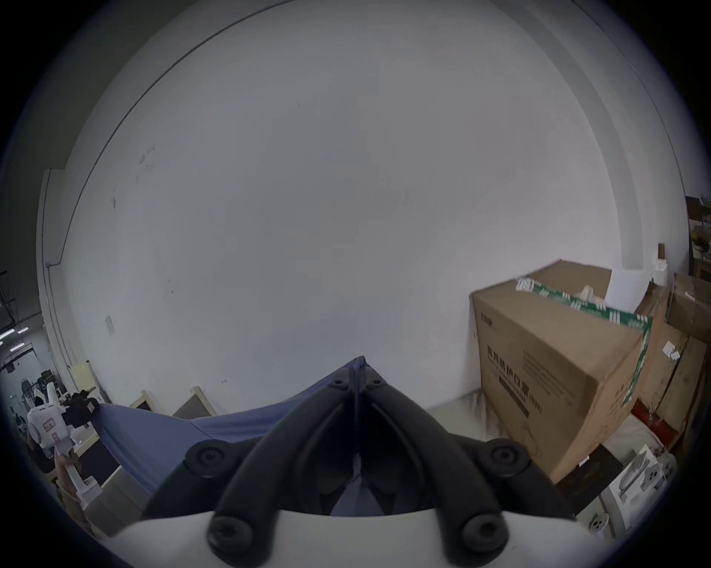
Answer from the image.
distance from camera to pixel (469, 291)? Use cm. ~75.7 cm.
distance camera pixel (315, 203)
Use cm. ~71.9 cm.
Can you tell how far pixel (493, 210) is from the camera? Use cm. ~67.5 cm.
Find the real distance, not the image one, between pixel (440, 286) and pixel (266, 233). Use cm. ~69.7 cm.
